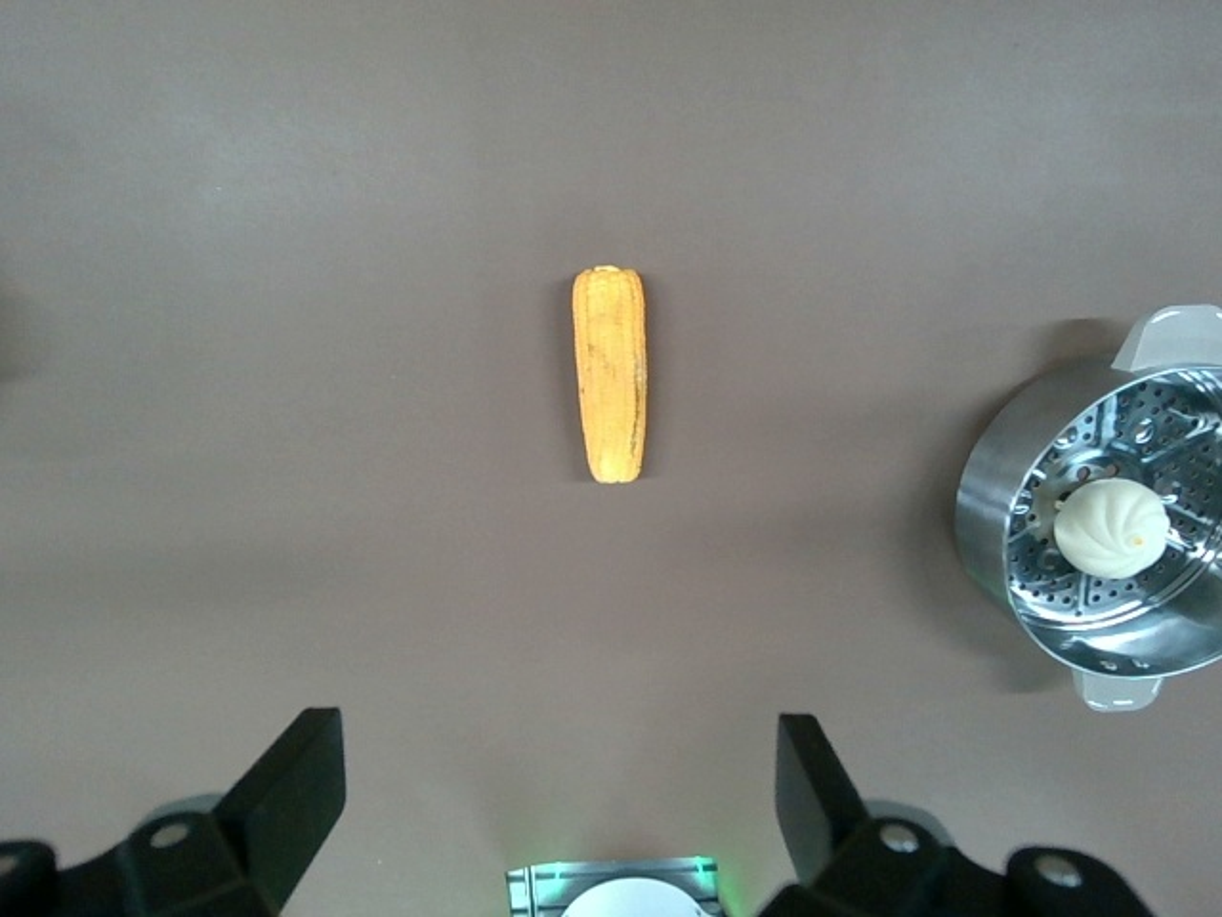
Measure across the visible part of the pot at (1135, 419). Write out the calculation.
Physical span ≈ 27.1 cm
Opposite edges: (1088, 360), (1088, 705)
Span in the image = 705 − 360 = 345 px
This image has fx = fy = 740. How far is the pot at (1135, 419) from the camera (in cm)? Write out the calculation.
Depth = focal length × physical span / span in the image = 740 × 27.1 / 345 = 58.1 cm
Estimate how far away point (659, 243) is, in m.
0.535
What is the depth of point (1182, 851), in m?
0.701
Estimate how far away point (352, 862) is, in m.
0.679
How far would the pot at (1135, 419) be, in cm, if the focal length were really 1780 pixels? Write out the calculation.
Depth = focal length × physical span / span in the image = 1780 × 27.1 / 345 = 139.8 cm
